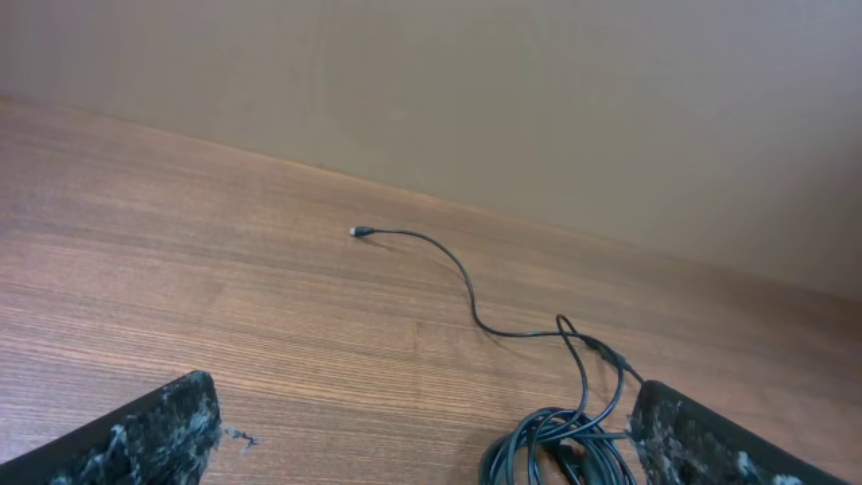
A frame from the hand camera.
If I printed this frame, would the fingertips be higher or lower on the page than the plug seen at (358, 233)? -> lower
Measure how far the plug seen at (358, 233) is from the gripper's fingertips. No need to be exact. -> 0.40 meters
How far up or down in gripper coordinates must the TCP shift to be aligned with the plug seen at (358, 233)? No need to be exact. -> 0.13 meters down
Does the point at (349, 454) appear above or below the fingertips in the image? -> below
